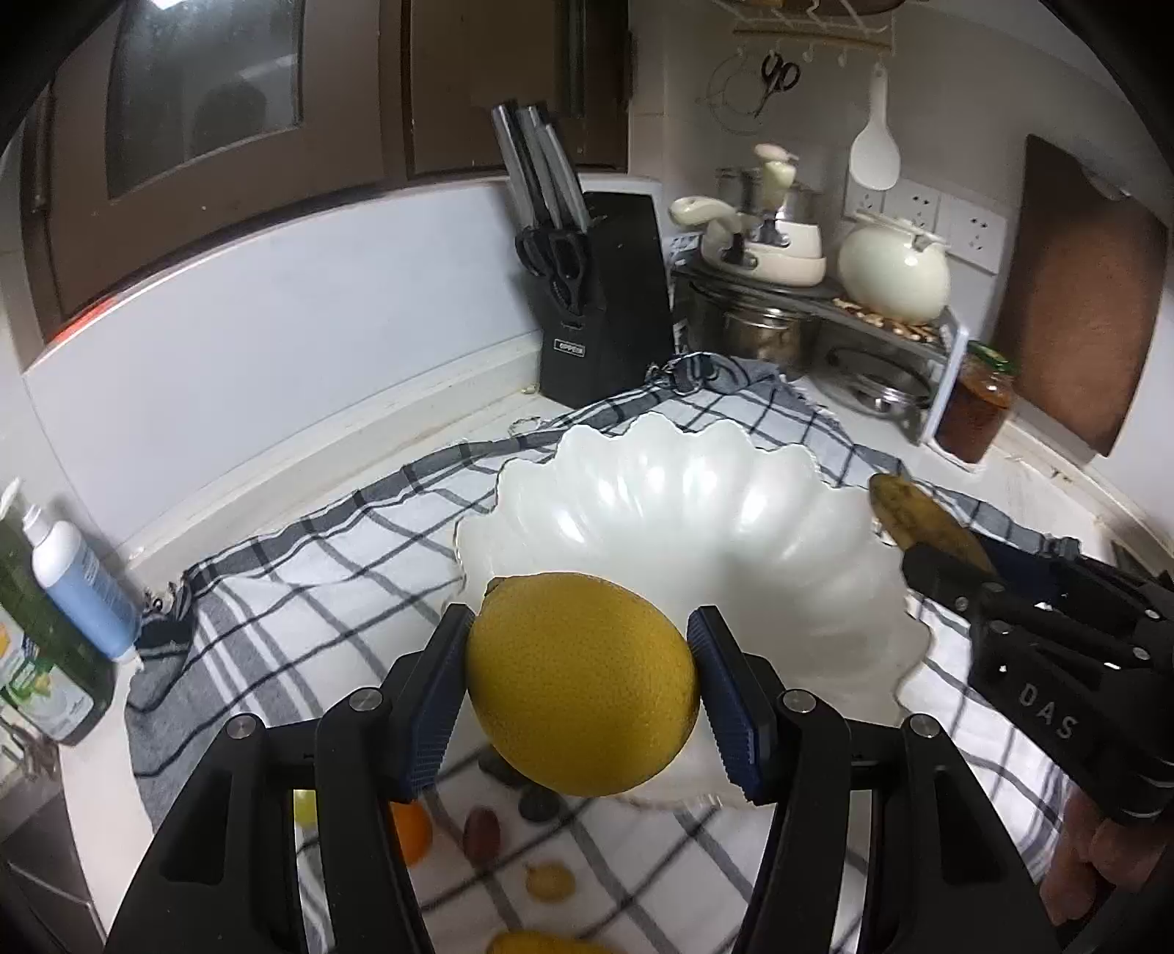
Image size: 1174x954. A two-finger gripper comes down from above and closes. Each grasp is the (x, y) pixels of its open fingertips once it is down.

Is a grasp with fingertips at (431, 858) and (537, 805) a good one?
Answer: No

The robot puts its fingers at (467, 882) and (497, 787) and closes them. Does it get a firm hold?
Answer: Yes

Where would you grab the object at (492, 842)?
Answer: [[446, 831], [522, 837]]

